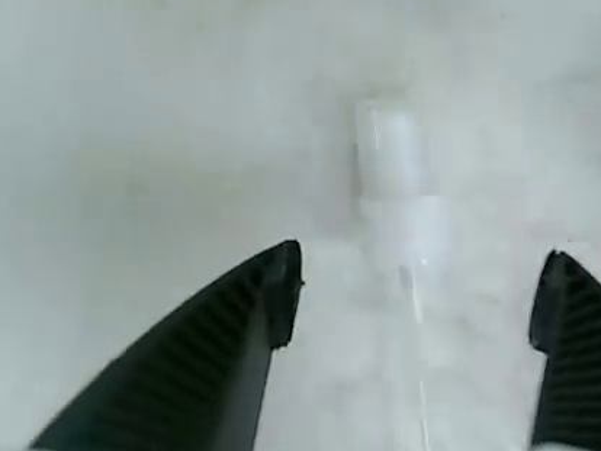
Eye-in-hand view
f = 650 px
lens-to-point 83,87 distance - 178 mm
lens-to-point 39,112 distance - 181 mm
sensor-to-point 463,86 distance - 169 mm
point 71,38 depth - 175 mm
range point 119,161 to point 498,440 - 136 mm
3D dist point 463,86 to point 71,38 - 104 mm
